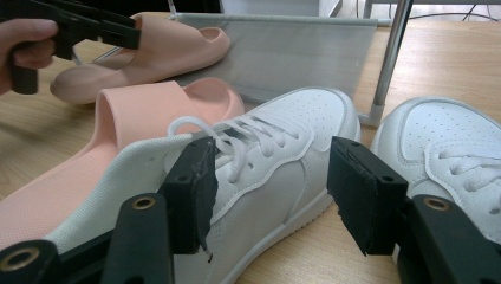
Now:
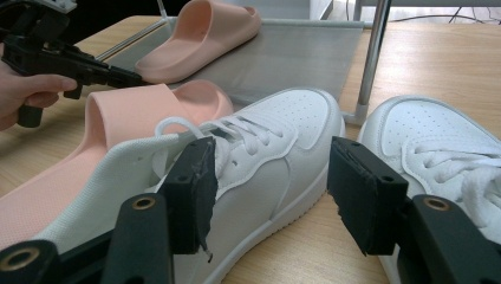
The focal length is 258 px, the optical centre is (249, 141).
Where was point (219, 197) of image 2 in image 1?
[235, 200]
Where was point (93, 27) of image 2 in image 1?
hidden
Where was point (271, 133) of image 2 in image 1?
[286, 134]
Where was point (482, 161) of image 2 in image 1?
out of view
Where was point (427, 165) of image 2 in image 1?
[454, 171]
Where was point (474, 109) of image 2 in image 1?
[496, 111]
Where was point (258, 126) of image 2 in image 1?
[273, 126]
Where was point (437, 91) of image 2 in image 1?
[456, 92]
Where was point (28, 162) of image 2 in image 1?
[38, 158]
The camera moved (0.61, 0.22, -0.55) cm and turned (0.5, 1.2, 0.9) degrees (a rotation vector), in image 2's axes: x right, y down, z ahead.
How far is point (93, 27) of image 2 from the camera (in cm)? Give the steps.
Match in image 1: hidden, so can't triangulate
Depth ~ 107.0 cm
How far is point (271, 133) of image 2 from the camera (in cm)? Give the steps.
Match in image 1: (286, 134)
Lens distortion: small
Corrected for the turn = (286, 134) rotated by (-0.5, -1.2, -0.9) degrees = (280, 136)
Shift in x = 280 - 271 = 9 px, too small to triangulate
Depth ~ 17.2 cm
